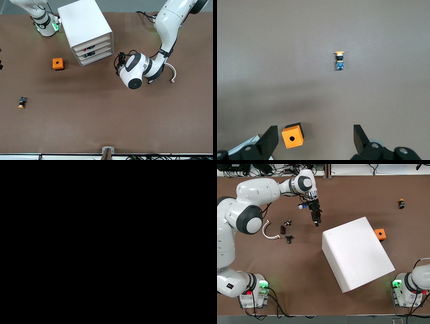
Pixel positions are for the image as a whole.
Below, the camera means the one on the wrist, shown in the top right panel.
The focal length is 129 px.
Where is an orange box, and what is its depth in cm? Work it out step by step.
Position in the image: (293, 135)
Endpoints: (290, 125), (295, 146)
Apparent size = sqrt((295 - 290)^2 + (146 - 125)^2) = 22 px
Real size ≈ 9.4 cm
Depth = focal length * real size / apparent size = 129 * 9.4 / 22 = 55.1 cm
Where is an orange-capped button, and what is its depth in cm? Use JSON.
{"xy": [339, 60], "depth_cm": 54.3}
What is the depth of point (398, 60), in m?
0.571
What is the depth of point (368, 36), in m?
0.559
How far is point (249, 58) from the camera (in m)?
0.568
